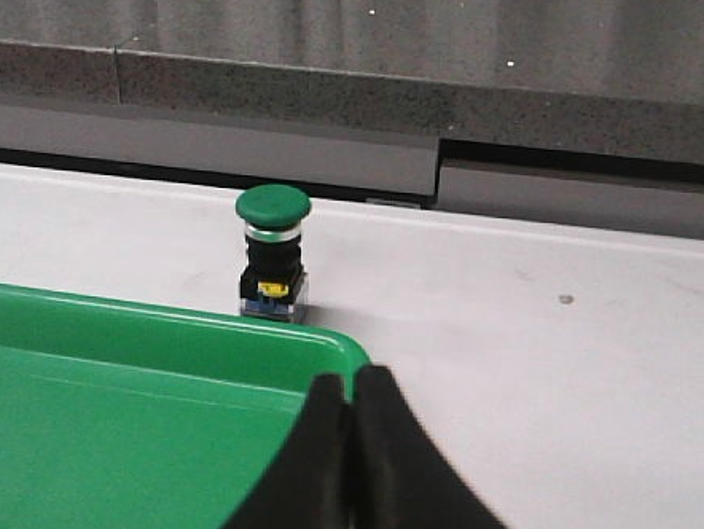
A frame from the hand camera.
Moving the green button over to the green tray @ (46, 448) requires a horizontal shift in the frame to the left.
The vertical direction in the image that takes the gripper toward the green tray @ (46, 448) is down.
